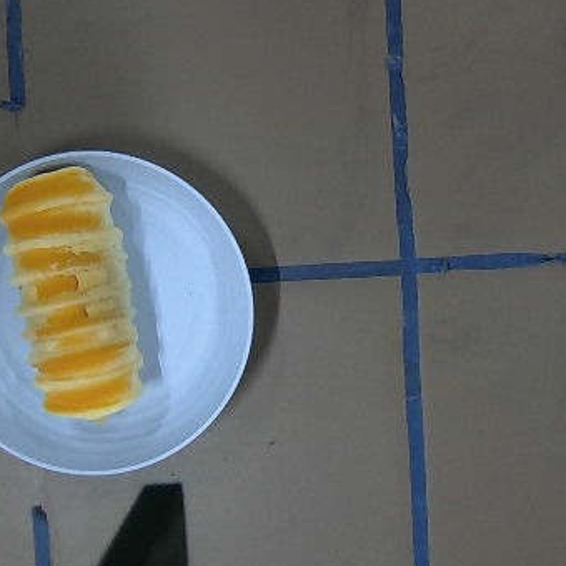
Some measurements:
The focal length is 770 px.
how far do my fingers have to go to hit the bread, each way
Left: 18.5 cm; up: 0.6 cm; forward: 29.6 cm

